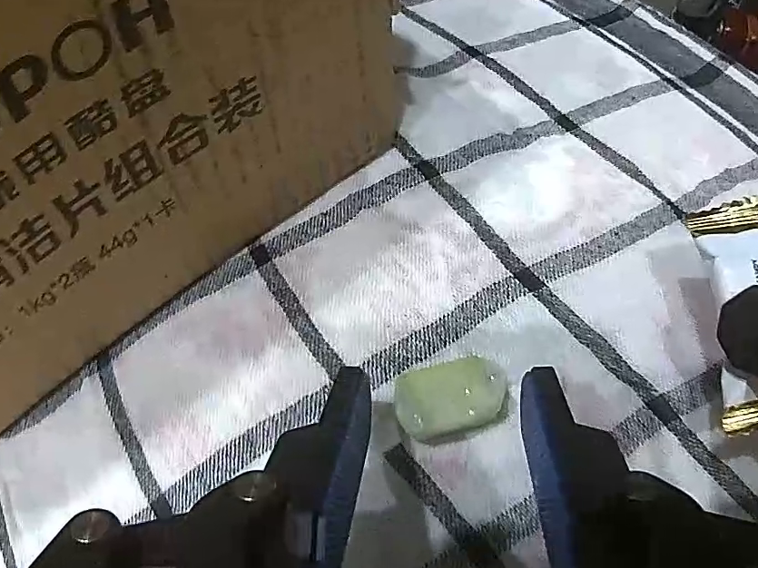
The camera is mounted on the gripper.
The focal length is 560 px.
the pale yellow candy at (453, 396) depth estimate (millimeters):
133
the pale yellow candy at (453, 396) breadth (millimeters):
17
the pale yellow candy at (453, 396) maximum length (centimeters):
2.9
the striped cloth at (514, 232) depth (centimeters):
17.1
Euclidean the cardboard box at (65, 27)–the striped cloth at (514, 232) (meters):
0.134
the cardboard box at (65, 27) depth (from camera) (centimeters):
8.0
